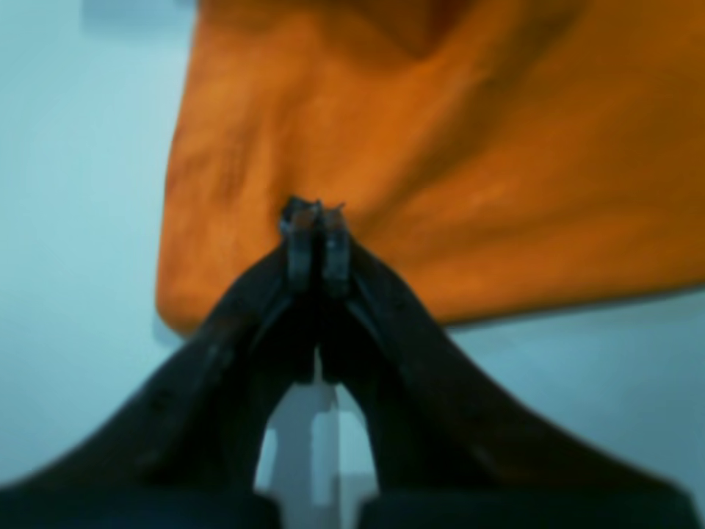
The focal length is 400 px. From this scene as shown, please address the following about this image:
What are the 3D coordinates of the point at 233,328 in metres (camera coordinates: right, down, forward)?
(-0.023, 0.012, 0.074)

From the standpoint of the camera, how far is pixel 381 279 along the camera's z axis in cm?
8.9

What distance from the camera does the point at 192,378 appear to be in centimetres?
6.3

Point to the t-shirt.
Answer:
(504,146)

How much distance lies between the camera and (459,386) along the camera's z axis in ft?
0.209

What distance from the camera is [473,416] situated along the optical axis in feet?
0.192

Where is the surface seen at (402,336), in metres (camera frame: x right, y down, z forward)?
(0.009, 0.013, 0.074)

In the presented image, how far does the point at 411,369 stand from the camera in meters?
0.066

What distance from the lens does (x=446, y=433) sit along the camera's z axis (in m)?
0.056

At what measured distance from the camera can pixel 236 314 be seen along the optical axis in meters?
0.078

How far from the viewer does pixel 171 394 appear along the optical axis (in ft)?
0.198
